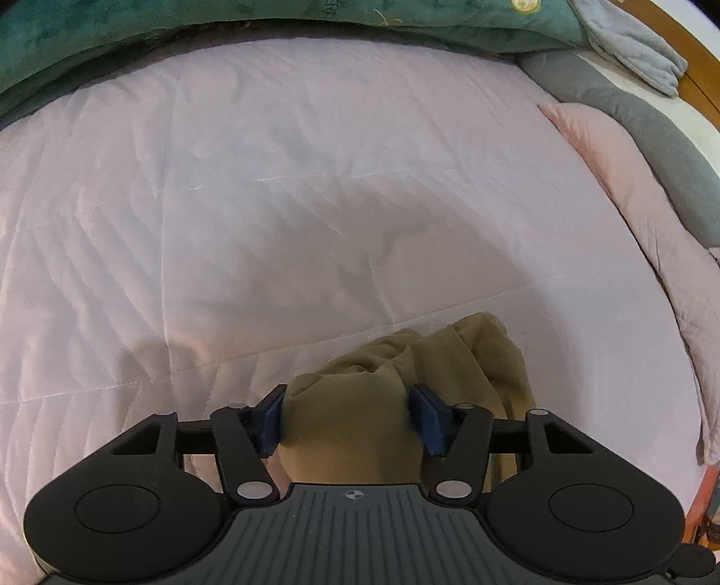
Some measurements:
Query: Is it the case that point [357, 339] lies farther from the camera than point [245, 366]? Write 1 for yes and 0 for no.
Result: 1
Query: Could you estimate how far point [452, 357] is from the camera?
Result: About 15.4 centimetres.
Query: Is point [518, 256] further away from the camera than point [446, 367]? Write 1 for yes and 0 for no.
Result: 1
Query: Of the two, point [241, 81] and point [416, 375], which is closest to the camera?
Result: Point [416, 375], it seems.
